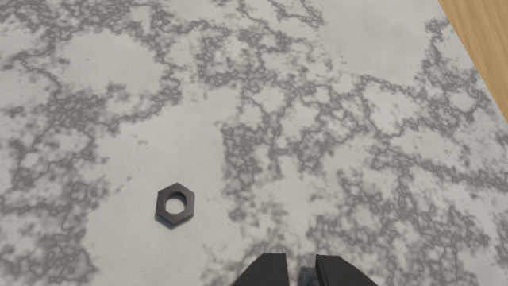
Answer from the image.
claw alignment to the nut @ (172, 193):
Left: 6 cm and up: 2 cm
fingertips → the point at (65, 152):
12 cm
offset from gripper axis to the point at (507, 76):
Right: 15 cm and up: 7 cm
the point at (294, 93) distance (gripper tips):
9 cm
